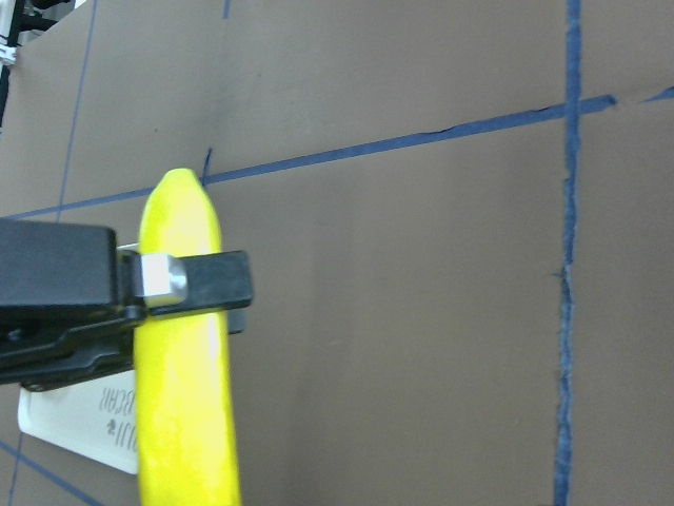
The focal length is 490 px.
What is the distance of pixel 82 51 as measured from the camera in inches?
34.54

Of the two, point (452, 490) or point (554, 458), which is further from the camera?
point (452, 490)

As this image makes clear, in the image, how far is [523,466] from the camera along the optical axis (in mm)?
307

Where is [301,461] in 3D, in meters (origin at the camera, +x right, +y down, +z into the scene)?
(-0.031, 0.180, 0.417)

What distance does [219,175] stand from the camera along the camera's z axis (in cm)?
55.8

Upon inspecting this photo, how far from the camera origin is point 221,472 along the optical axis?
170mm

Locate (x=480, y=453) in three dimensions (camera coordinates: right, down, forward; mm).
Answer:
(95, 135, 325)

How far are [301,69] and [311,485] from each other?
0.39 meters

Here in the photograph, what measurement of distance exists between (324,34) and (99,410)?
0.54 metres

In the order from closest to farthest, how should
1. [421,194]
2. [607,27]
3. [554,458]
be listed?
[554,458]
[607,27]
[421,194]

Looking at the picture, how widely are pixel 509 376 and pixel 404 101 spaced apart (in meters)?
0.23

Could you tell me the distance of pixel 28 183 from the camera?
938mm

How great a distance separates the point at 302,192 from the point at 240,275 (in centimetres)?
29.7

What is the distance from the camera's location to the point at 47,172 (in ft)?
2.91

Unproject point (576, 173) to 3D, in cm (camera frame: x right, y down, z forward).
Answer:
(15.5, -5.1, 31.7)

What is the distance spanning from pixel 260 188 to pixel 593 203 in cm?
31.8

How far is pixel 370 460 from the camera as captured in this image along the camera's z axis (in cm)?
37.6

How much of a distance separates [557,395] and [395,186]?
0.20 metres

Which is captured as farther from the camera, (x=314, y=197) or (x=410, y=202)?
(x=314, y=197)

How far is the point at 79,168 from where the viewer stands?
2.627 feet

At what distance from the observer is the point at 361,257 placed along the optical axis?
0.41m

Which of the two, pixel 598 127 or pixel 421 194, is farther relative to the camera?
pixel 421 194

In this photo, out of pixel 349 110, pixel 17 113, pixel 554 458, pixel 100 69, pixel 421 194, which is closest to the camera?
pixel 554 458
